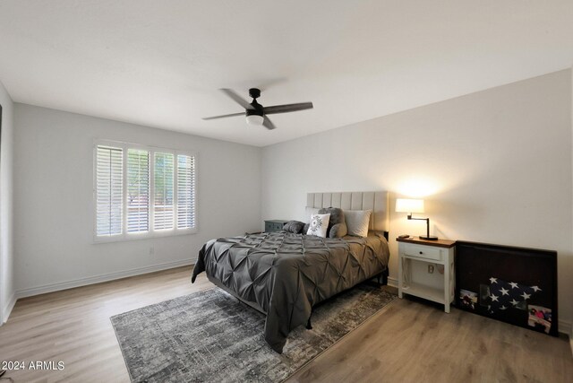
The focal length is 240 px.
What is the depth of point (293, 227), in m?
4.125
